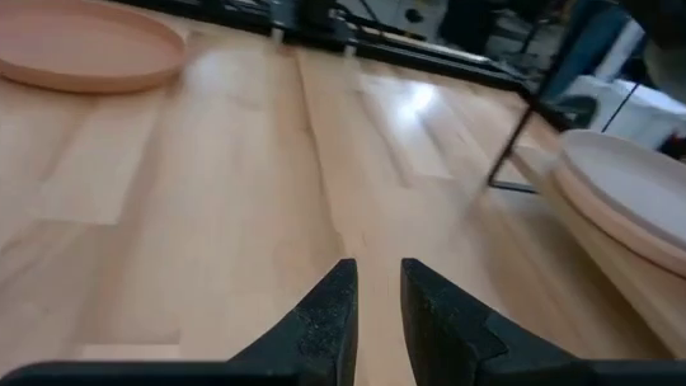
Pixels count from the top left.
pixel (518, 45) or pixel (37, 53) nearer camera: pixel (37, 53)
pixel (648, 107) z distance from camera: 89.6 inches
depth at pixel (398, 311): 9.9 inches
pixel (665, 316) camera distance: 9.6 inches
